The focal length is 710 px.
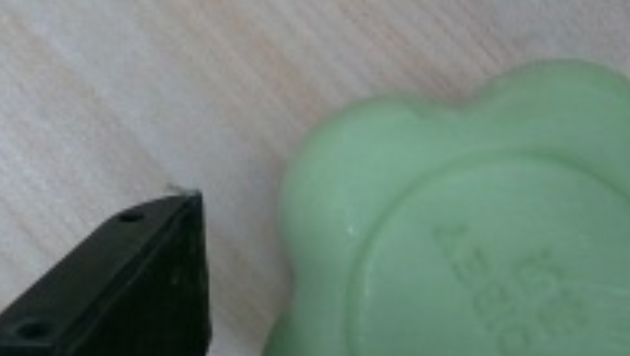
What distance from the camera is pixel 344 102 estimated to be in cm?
12.0

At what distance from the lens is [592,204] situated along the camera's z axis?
0.266 feet

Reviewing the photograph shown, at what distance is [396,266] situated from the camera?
0.274 ft

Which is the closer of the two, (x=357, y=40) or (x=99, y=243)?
(x=99, y=243)

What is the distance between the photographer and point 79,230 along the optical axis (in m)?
0.125

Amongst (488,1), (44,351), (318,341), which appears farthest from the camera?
(488,1)

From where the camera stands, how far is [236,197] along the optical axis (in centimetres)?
12.2

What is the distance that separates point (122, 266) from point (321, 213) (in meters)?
0.024

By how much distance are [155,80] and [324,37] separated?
0.030 m

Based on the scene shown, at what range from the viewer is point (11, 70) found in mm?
127

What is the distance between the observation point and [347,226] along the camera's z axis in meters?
0.086

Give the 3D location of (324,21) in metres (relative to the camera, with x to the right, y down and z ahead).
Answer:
(0.002, -0.027, 0.121)

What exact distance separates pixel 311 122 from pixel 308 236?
36 millimetres

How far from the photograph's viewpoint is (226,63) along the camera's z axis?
12.3 centimetres

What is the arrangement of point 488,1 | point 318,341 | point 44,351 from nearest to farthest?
point 44,351 → point 318,341 → point 488,1

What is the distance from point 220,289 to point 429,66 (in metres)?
0.051

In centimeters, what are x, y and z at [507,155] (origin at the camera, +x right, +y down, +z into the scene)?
(2.3, -0.3, 8.3)

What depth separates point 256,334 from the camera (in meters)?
0.121

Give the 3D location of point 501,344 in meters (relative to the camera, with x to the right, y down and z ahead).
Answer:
(0.022, 0.020, 0.081)

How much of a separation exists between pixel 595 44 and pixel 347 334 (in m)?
0.068

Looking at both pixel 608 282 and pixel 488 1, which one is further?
pixel 488 1

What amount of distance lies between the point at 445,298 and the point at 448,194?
1.2 cm

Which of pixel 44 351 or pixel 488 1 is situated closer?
pixel 44 351
